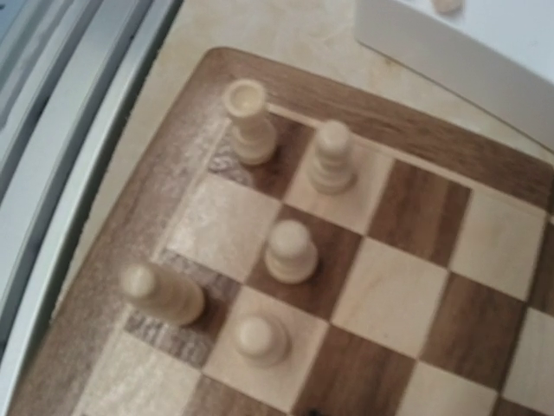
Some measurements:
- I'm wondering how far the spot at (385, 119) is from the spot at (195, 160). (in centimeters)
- About 7.1 cm.
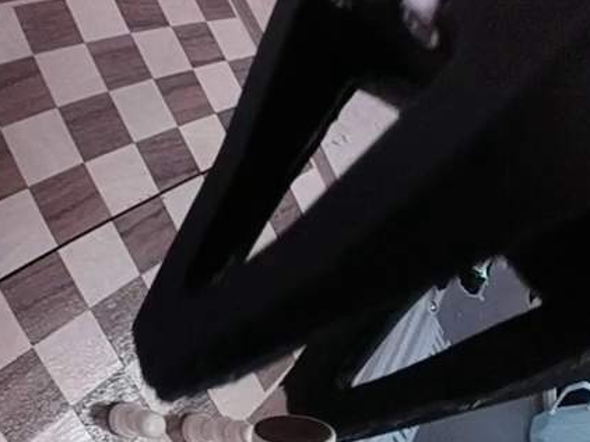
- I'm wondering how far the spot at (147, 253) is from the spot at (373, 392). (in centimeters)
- About 16.2 cm.
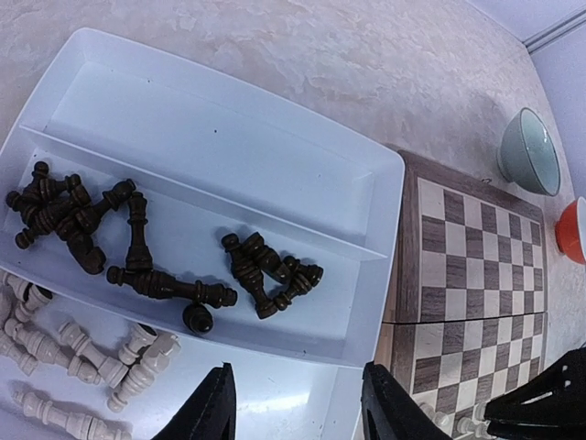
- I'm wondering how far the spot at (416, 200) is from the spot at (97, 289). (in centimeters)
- About 24.6 cm.
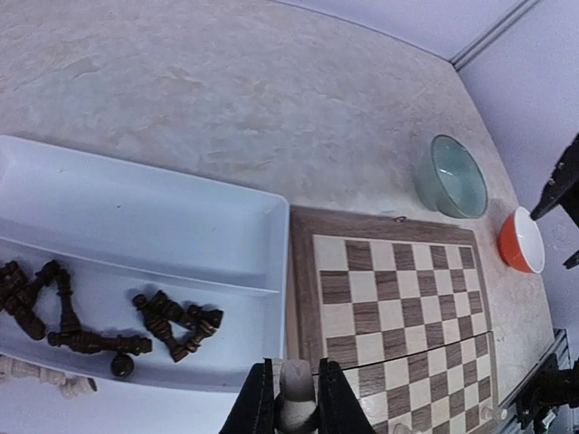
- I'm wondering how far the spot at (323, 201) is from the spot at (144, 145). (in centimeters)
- About 19.0 cm.
